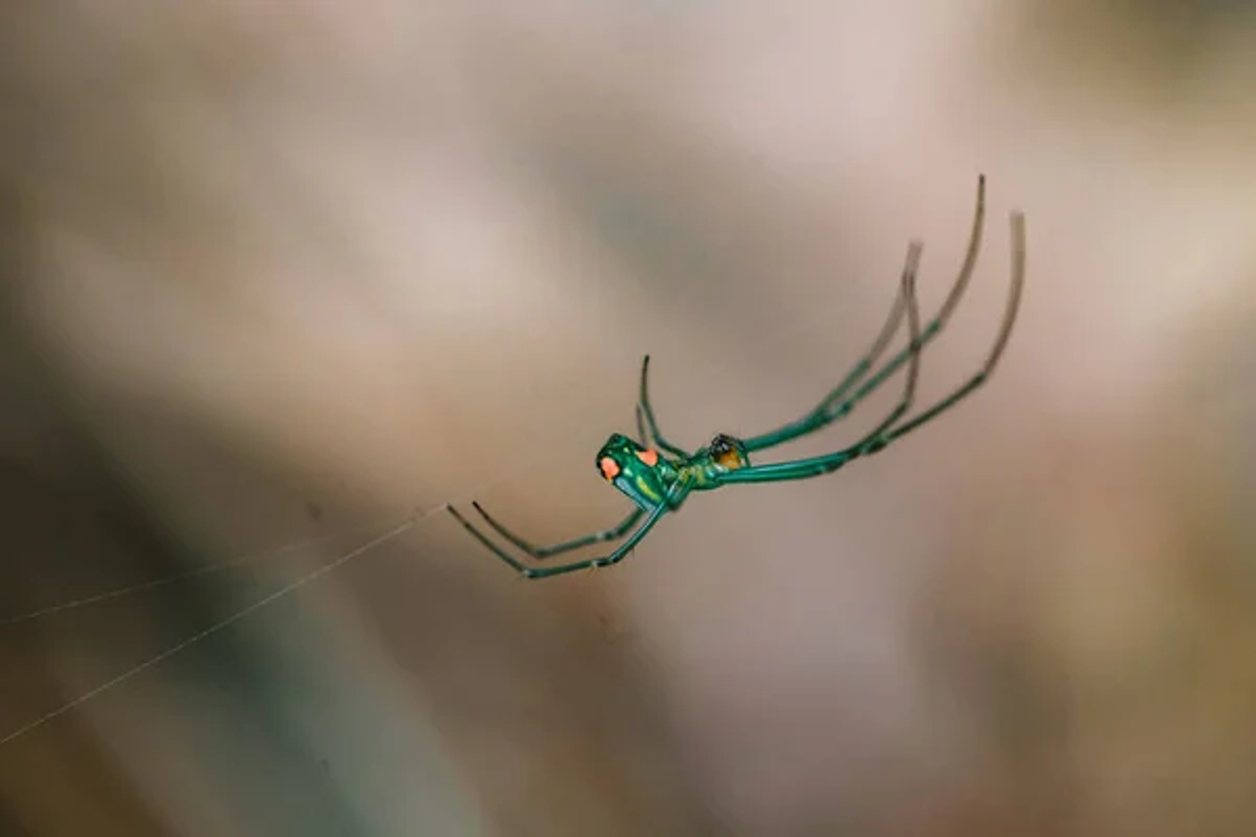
Estimate the camera's range to the spider at (729, 457). (Unit: mm) Number only.
63
